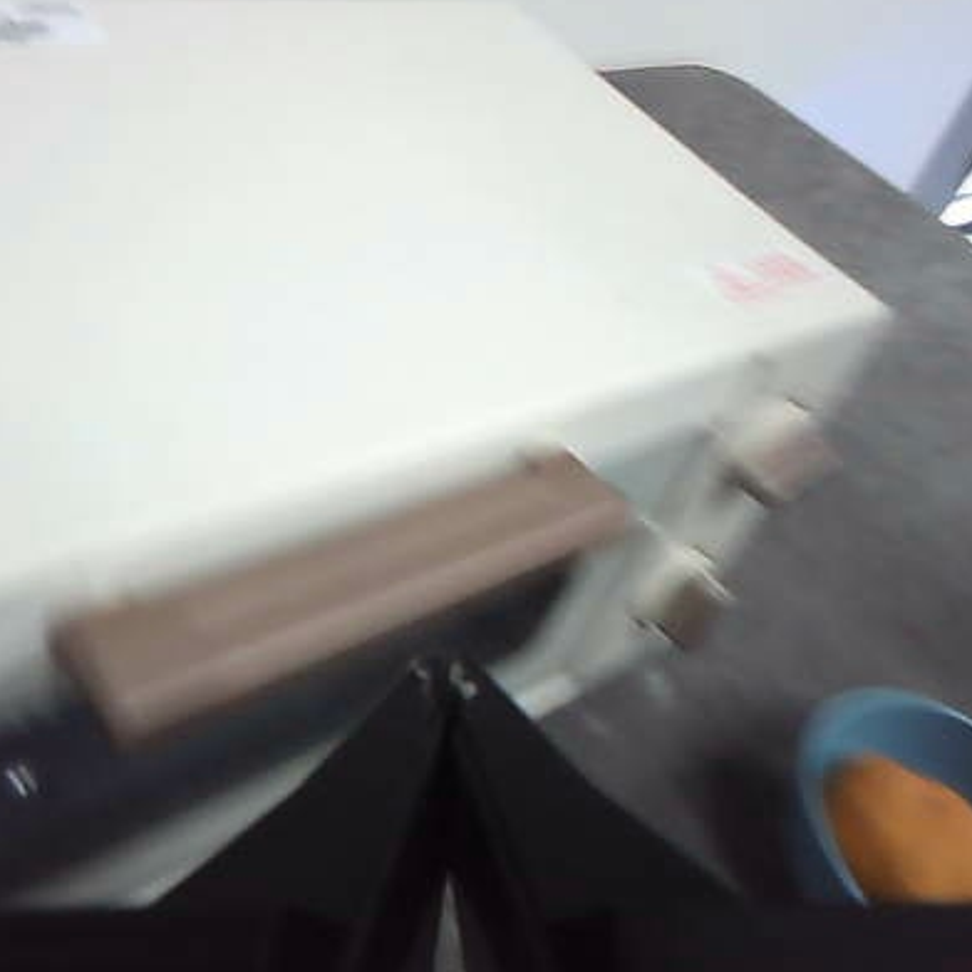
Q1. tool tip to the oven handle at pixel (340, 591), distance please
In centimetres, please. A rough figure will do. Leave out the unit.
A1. 12

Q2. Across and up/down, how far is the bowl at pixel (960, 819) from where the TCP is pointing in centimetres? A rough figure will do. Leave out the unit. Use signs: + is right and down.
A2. [+19, +20]

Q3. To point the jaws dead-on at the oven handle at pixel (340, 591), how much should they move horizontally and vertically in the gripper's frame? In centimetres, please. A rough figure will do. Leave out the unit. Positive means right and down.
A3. [-2, +4]

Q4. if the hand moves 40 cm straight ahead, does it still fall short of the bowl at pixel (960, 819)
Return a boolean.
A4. false

